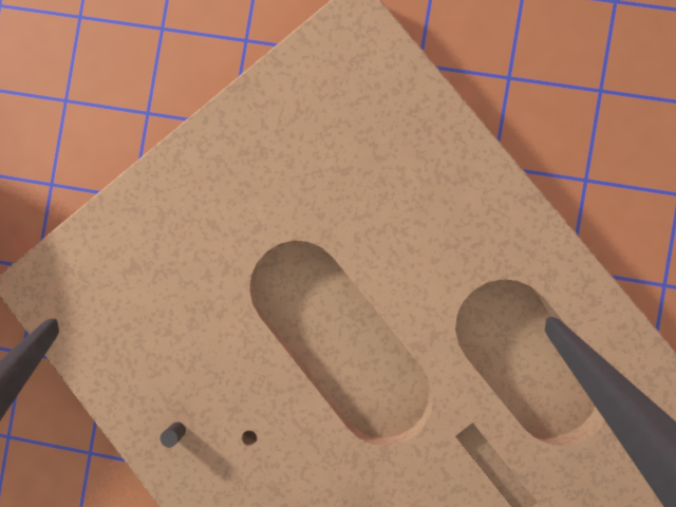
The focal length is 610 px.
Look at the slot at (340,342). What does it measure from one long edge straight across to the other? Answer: 2.6 centimetres
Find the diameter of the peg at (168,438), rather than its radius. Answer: 0.5 centimetres
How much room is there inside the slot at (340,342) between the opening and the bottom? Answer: 0.8 centimetres
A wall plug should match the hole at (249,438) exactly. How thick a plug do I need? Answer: 0.4 centimetres
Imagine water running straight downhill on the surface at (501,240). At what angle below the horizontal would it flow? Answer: 0°
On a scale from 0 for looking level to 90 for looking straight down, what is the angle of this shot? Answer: 89°
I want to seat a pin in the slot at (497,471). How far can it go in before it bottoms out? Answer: 0.3 centimetres
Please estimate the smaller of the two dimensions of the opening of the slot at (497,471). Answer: 0.6 centimetres
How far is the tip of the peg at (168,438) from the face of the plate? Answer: 0.8 centimetres
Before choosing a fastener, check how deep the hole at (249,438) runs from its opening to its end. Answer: 0.7 centimetres
